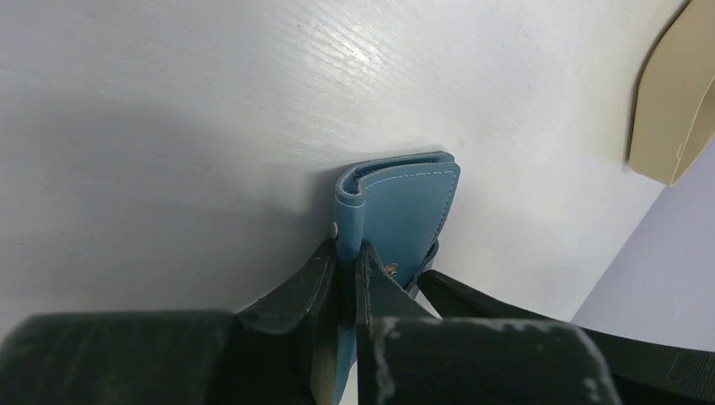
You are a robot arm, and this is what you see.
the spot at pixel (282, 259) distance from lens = 13.8 centimeters
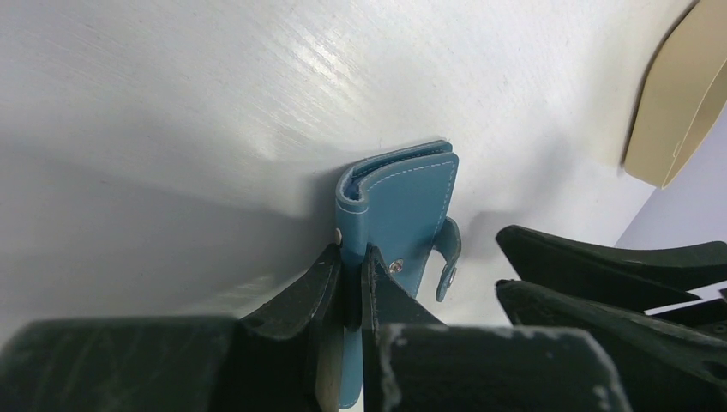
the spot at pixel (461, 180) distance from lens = 19.9 centimeters
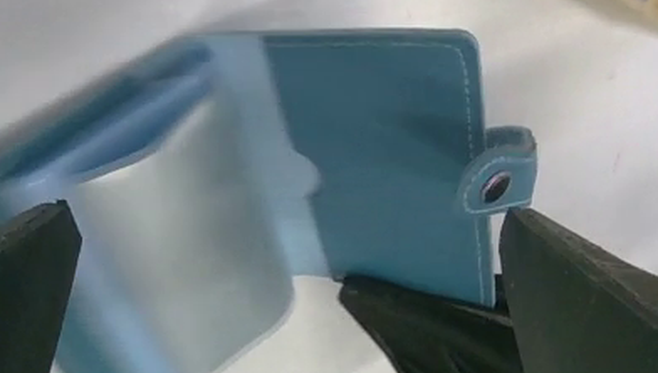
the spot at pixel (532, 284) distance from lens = 13.1 centimeters
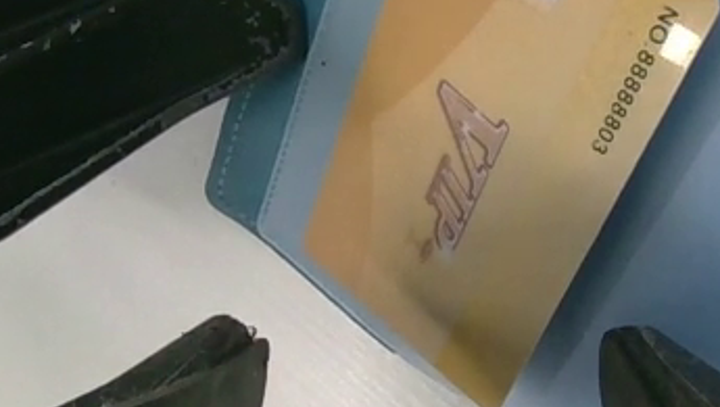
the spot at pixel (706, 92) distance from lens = 14.4 centimeters
